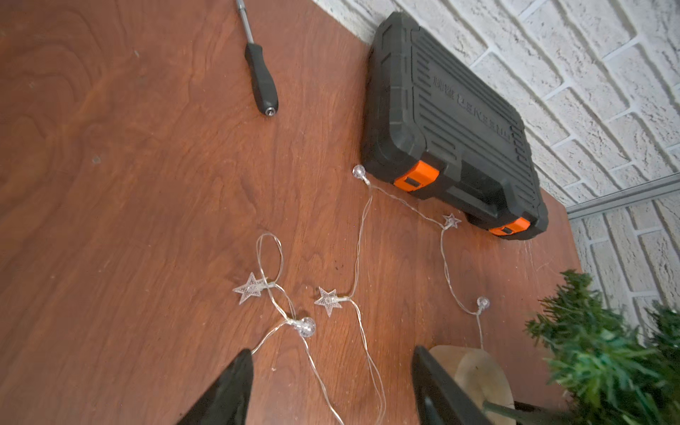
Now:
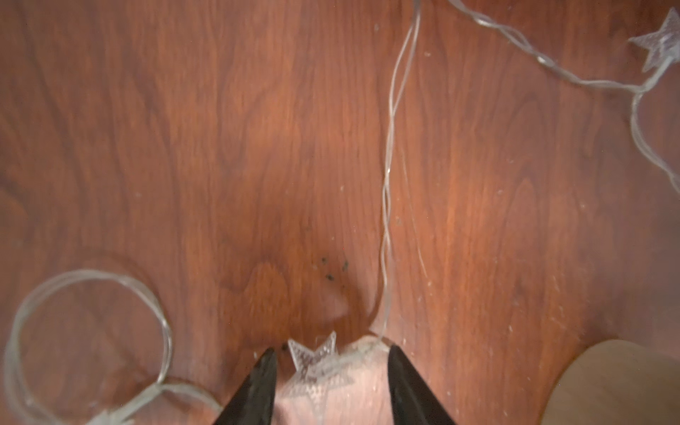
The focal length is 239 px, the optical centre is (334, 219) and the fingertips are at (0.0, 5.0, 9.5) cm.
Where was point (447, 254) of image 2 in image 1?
[378, 276]
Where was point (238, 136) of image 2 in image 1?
[317, 214]
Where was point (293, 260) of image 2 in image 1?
[326, 257]
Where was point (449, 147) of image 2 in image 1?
[380, 238]
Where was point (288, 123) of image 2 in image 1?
[332, 214]
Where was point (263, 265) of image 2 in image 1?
[316, 255]
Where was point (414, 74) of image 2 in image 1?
[370, 212]
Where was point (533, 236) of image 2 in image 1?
[410, 283]
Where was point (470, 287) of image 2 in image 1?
[386, 293]
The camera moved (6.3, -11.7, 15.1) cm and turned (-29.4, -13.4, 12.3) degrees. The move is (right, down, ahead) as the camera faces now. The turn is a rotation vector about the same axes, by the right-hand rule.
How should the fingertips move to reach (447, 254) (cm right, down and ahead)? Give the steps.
In image 1: (378, 276)
Lens distortion: small
Without the rotation = (378, 276) rotated by (29.4, 13.4, -12.3) degrees = (441, 132)
Shift in y = 132 − 254 = -122 px
Pixels from centre = 132 − 219 = -87 px
Depth = (focal length × move down − pixels from centre × move ahead) ÷ shift = (239 × (-11.7) − (-87) × 15.1) ÷ (-122) = (-2796.3 − (-1313.7)) ÷ (-122) = -1482.6 ÷ (-122) = 12.2 cm
Right of the camera = (x − centre x) × depth ÷ focal length = (447 − 334) × 12.2 ÷ 239 = 5.8 cm
Down from the camera = (y − centre y) × depth ÷ focal length = (254 − 219) × 12.2 ÷ 239 = 1.8 cm
From the fingertips = (right, down, depth) − fingertips = (5.8, 1.8, 12.2) − (0.0, 5.0, 9.5) = (5.8, -3.2, 2.7) cm
If I closed now, would that point be between the fingertips? no
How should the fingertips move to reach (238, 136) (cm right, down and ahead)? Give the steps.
In image 1: (317, 214)
Lens distortion: small
Without the rotation = (317, 214) rotated by (29.4, 13.4, -12.3) degrees = (360, 75)
Shift in x = 360 − 238 = 122 px
Pixels from centre = 360 − 334 = 26 px
Depth = (focal length × move right − pixels from centre × move ahead) ÷ shift = (239 × 6.3 − 26 × 15.1) ÷ 122 = (1505.7 − 392.6) ÷ 122 = 1113.1 ÷ 122 = 9.1 cm
Right of the camera ≈ -3.7 cm
Down from the camera ≈ -3.0 cm
From the fingertips = (right, down, depth) − fingertips = (-3.7, -3.0, 9.1) − (0.0, 5.0, 9.5) = (-3.7, -8.0, -0.4) cm
If I closed now, would that point be between the fingertips? no
